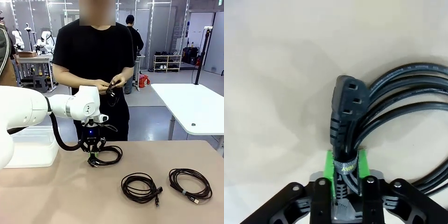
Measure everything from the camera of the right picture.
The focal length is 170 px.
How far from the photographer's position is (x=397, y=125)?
0.139 metres

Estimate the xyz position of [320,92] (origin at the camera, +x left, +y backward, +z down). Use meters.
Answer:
(0.012, -0.127, -0.015)

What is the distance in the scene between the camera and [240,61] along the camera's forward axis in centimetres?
11.7

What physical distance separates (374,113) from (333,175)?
0.056 meters

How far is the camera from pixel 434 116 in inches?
5.29

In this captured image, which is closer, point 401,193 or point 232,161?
point 401,193

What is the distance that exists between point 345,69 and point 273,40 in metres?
0.057

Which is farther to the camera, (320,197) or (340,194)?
(340,194)

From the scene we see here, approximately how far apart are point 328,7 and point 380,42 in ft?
0.146

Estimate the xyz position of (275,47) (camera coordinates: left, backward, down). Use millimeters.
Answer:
(45, -113, -47)

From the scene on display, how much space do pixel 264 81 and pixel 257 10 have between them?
5.7 cm

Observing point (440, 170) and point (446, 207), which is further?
point (446, 207)

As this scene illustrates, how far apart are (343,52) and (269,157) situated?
122 millimetres

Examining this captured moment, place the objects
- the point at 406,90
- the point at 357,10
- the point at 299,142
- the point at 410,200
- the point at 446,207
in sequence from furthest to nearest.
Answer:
the point at 446,207, the point at 299,142, the point at 406,90, the point at 357,10, the point at 410,200

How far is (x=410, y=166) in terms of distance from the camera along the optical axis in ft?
0.524

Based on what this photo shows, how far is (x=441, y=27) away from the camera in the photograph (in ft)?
0.331

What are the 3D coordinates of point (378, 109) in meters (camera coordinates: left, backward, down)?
(-0.033, -0.127, -0.002)

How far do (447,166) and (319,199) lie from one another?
0.151 metres

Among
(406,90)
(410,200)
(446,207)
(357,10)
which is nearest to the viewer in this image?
(410,200)

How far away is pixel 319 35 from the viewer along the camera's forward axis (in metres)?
0.109

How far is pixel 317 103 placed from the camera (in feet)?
0.431

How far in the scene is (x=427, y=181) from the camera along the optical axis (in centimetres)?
16.4

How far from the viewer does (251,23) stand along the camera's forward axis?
4.09 inches
